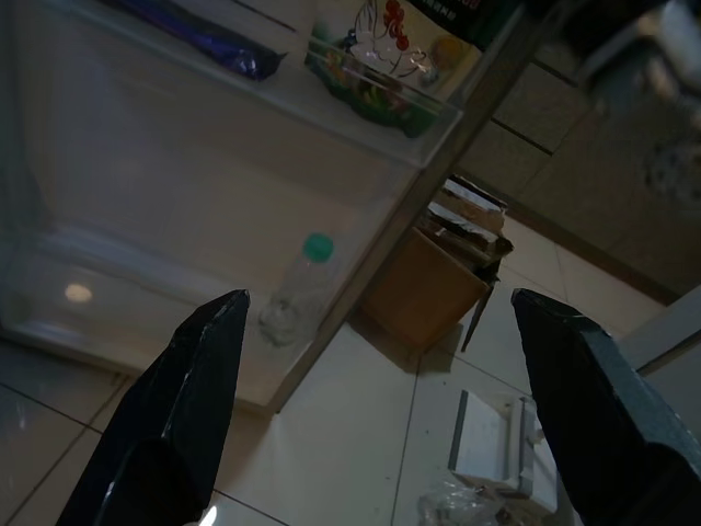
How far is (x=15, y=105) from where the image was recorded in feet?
1.272

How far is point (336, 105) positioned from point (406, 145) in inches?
2.67

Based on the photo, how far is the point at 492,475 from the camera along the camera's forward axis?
38.75 inches

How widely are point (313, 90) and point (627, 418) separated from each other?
0.342 metres

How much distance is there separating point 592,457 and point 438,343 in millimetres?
1156

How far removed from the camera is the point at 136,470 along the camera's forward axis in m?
0.063

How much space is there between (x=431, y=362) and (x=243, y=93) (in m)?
0.907

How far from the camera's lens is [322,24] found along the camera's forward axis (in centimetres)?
32.5

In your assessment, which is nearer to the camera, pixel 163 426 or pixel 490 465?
pixel 163 426

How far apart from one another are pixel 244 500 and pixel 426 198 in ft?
2.015

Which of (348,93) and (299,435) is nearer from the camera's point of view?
(348,93)

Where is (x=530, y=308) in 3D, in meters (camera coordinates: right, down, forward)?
(0.039, 0.011, 0.100)

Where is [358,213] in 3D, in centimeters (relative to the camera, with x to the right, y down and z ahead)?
(0.3, -4.9, 45.3)

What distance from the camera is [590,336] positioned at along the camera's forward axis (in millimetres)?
81

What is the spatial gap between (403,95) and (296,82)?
0.086m

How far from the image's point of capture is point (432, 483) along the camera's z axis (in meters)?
0.907

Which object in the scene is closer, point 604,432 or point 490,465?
point 604,432

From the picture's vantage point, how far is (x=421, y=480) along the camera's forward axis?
35.50 inches

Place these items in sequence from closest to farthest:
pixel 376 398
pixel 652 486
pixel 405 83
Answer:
pixel 652 486, pixel 405 83, pixel 376 398

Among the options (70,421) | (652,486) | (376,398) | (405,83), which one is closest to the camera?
(652,486)

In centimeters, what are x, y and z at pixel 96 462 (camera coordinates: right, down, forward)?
(-3.7, 2.9, 6.3)

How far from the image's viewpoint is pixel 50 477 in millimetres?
616

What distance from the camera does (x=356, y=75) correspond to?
34.4cm
